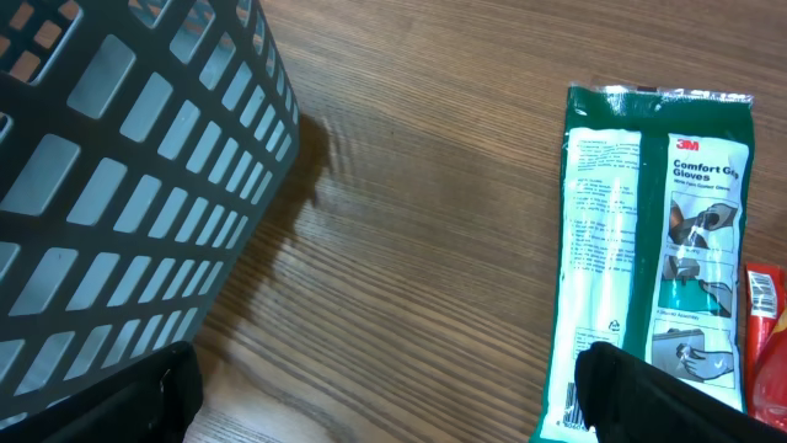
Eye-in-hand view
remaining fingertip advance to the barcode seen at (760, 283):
17 centimeters
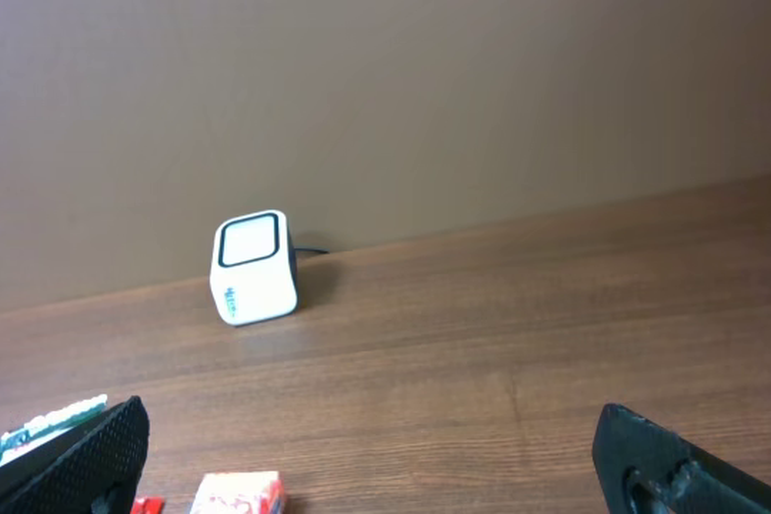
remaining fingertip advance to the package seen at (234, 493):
11 centimeters
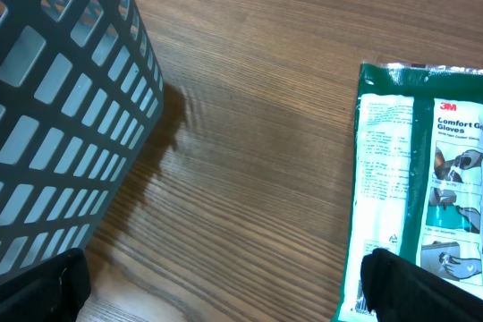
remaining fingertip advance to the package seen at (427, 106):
23 centimeters
